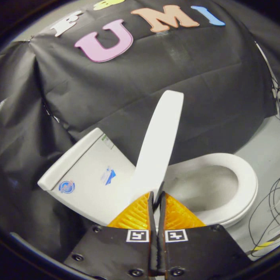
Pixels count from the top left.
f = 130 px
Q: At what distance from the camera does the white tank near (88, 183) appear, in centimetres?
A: 34.0cm
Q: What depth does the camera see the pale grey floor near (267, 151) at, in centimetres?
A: 56.5cm
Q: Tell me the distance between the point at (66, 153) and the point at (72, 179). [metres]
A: 0.093m
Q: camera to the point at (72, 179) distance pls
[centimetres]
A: 30.9cm
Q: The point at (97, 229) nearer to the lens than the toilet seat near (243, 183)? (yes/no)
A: yes
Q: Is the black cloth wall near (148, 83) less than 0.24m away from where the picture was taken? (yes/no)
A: no
